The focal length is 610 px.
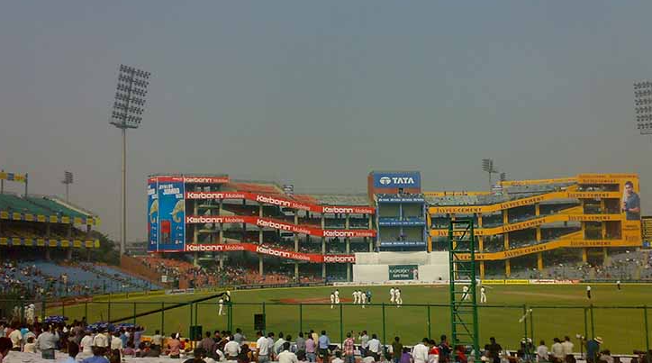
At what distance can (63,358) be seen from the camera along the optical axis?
64.2 feet

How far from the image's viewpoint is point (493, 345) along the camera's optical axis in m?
18.5

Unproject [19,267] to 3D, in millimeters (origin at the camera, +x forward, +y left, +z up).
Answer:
(60422, 30432, -8578)

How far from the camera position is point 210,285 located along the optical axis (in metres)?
78.8

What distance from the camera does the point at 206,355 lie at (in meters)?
18.5

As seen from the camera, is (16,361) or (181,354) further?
(181,354)

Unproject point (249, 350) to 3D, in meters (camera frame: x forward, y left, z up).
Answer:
(21.76, 2.72, -6.06)

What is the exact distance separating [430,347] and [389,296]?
43105 mm

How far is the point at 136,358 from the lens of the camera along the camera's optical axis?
20129mm

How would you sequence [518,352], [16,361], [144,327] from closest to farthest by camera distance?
1. [16,361]
2. [518,352]
3. [144,327]

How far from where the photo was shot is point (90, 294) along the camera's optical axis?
58.7 m

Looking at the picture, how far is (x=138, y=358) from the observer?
2068 centimetres

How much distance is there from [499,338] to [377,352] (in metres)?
11.2

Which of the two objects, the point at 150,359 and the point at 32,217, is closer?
the point at 150,359

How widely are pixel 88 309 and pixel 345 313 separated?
21050 millimetres

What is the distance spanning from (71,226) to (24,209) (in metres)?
8.60

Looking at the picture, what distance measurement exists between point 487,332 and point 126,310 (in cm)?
2894

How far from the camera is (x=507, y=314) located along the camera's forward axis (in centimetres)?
4185

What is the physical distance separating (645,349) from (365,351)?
13.4 meters

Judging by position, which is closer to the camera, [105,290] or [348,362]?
[348,362]

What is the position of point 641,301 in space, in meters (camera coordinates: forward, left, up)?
(51.61, -26.93, -10.21)

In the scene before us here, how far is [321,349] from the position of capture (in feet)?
74.6

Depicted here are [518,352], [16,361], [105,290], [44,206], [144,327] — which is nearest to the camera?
[16,361]
